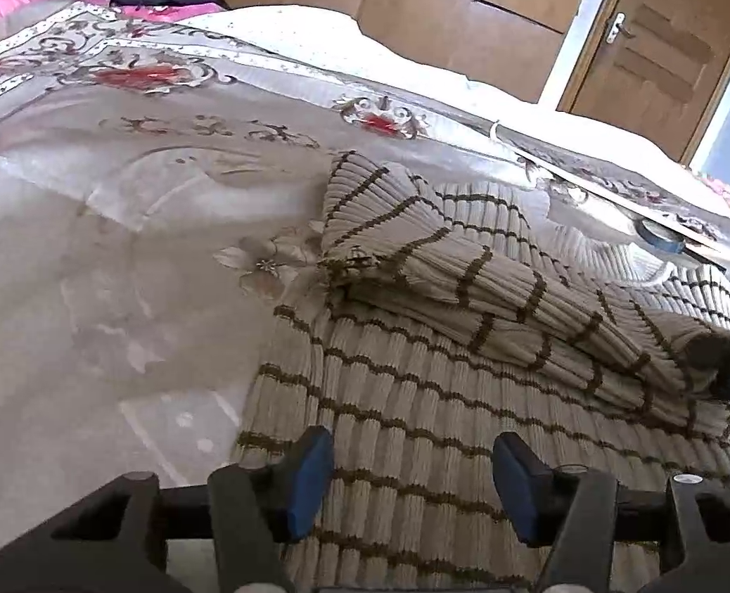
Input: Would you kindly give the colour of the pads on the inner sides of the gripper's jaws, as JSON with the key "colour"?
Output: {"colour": "blue"}
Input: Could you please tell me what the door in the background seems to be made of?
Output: Brown wood
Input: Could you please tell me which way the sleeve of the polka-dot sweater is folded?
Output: The sweater is actually striped rather than polka-dot, and its sleeve is folded across the body towards the right.
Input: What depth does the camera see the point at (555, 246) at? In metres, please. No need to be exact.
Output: 0.36
